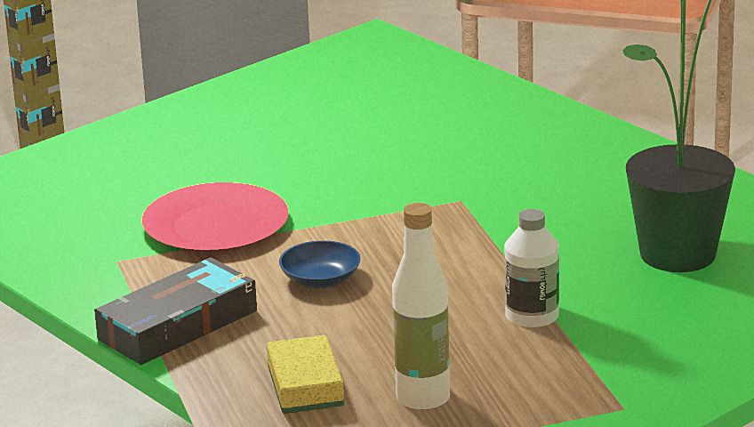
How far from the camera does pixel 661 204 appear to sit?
9.254 ft

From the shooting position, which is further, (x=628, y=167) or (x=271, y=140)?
(x=271, y=140)

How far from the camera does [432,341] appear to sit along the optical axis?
2581 mm

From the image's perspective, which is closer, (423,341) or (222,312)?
(423,341)

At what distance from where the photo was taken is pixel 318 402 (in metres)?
2.620

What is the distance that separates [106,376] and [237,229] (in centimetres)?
97.9

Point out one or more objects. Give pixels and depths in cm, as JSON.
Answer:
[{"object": "bottle", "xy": [421, 317], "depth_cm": 256.5}, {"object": "sponge", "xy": [305, 374], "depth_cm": 263.1}]

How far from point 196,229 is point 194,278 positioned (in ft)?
0.662

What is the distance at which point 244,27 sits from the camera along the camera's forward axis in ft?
14.194

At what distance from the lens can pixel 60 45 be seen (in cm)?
514.2

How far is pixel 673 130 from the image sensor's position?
15.307ft

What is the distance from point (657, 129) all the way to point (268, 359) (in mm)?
2109

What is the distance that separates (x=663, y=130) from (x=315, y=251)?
187.1 cm

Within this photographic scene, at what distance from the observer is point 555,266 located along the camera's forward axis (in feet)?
9.013

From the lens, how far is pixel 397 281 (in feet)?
8.427

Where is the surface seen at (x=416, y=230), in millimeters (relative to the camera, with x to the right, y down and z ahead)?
(42, 18, 2535)

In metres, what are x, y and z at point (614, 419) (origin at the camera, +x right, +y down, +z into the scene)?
(0.257, 0.222, 2.587)

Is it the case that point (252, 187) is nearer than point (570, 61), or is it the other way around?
point (252, 187)
